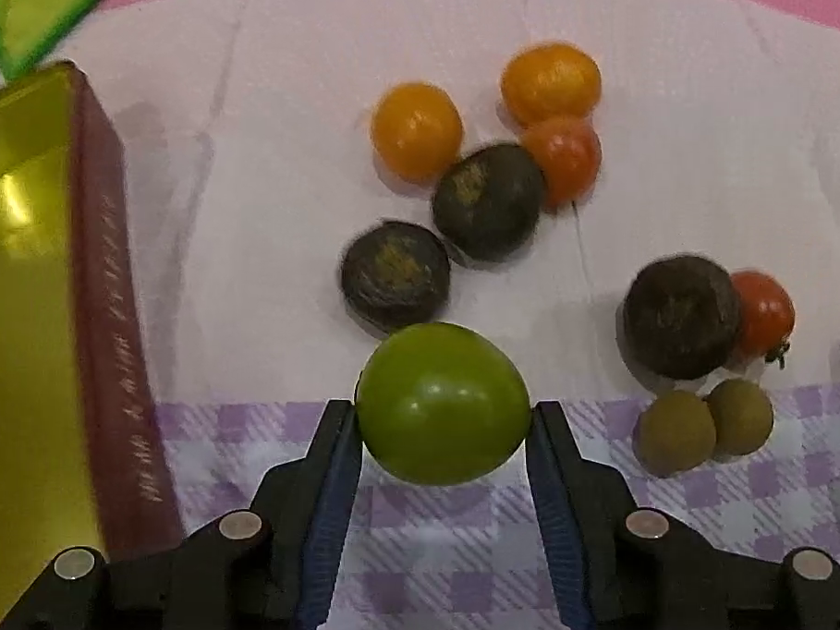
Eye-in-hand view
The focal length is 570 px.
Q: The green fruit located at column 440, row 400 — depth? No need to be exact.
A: 11 cm
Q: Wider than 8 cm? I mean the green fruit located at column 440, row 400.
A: no
